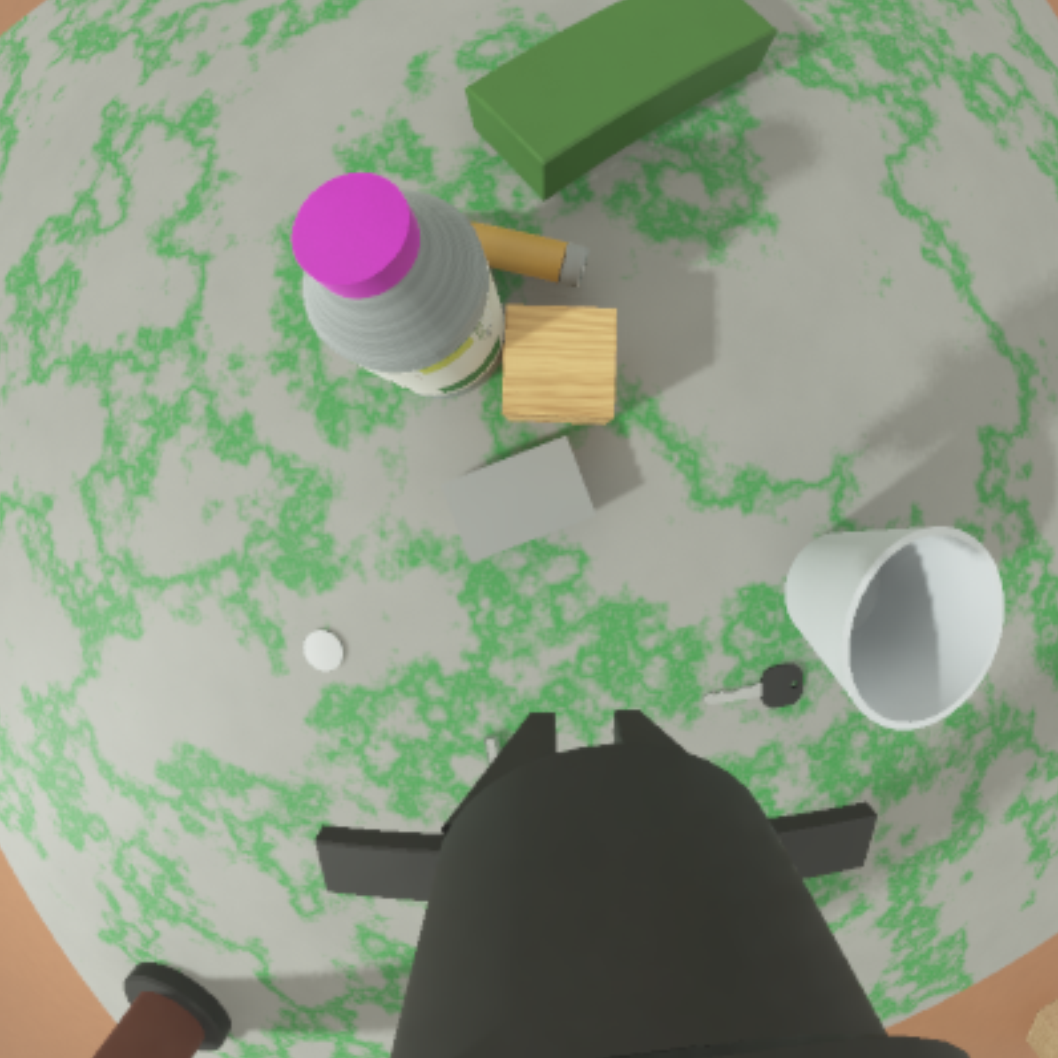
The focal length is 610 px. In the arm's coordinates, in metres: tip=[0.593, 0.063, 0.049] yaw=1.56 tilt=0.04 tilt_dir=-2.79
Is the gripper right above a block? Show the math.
Block: at (519, 498)
Going straight down, the gripper lands at: (570, 616)
Offset right in the picture ≈ -0.021 m
Offset up in the picture ≈ 0.054 m
Picture right, in the arm's axes = (cos(yaw), sin(yaw)) = (cos(1.56), sin(1.56)) = (0.011, 1.000)
Picture up, in the arm's axes = (-sin(yaw), cos(yaw)) = (-1.000, 0.011)
Move = offset right × picture right + offset up × picture up = -0.021 × (0.011, 1.000) + 0.054 × (-1.000, 0.011) = (-0.054, -0.020) m
Goal = tip + move = (0.593, 0.063) + (-0.054, -0.020) = (0.539, 0.043) m
Length of the move = √((-0.054)² + (-0.020)²) = 0.058 m
Lined up (within 0.02 m)? 0.058 ≥ 0.02, so no
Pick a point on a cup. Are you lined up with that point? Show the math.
Cup: at (902, 618)
Going straight down, the gripper lands at: (570, 616)
Offset right in the picture ≈ 0.153 m
Offset up in the picture ≈ -0.001 m
Picture right, in the arm's axes = (cos(yaw), sin(yaw)) = (cos(1.56), sin(1.56)) = (0.011, 1.000)
Picture up, in the arm's axes = (-sin(yaw), cos(yaw)) = (-1.000, 0.011)
Move = offset right × picture right + offset up × picture up = 0.153 × (0.011, 1.000) + (-0.001) × (-1.000, 0.011) = (0.003, 0.153) m
Goal = tip + move = (0.593, 0.063) + (0.003, 0.153) = (0.596, 0.216) m
Length of the move = √(0.003² + 0.153²) = 0.153 m
Lined up (within 0.02 m)? 0.153 ≥ 0.02, so no
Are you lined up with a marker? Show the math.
Marker: at (532, 253)
Going straight down, the gripper lands at: (570, 616)
Offset right in the picture ≈ -0.014 m
Offset up in the picture ≈ 0.157 m
Picture right, in the arm's axes = (cos(yaw), sin(yaw)) = (cos(1.56), sin(1.56)) = (0.011, 1.000)
Picture up, in the arm's axes = (-sin(yaw), cos(yaw)) = (-1.000, 0.011)
Move = offset right × picture right + offset up × picture up = -0.014 × (0.011, 1.000) + 0.157 × (-1.000, 0.011) = (-0.157, -0.012) m
Goal = tip + move = (0.593, 0.063) + (-0.157, -0.012) = (0.436, 0.051) m
Length of the move = √((-0.157)² + (-0.012)²) = 0.157 m
Lined up (within 0.02 m)? 0.157 ≥ 0.02, so no
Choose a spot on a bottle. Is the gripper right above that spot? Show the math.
Bottle: at (394, 291)
Going straight down, the gripper lands at: (570, 616)
Offset right in the picture ≈ -0.047 m
Offset up in the picture ≈ 0.113 m
Picture right, in the arm's axes = (cos(yaw), sin(yaw)) = (cos(1.56), sin(1.56)) = (0.011, 1.000)
Picture up, in the arm's axes = (-sin(yaw), cos(yaw)) = (-1.000, 0.011)
Move = offset right × picture right + offset up × picture up = -0.047 × (0.011, 1.000) + 0.113 × (-1.000, 0.011) = (-0.114, -0.046) m
Goal = tip + move = (0.593, 0.063) + (-0.114, -0.046) = (0.479, 0.017) m
Length of the move = √((-0.114)² + (-0.046)²) = 0.123 m
Lined up (within 0.02 m)? 0.123 ≥ 0.02, so no
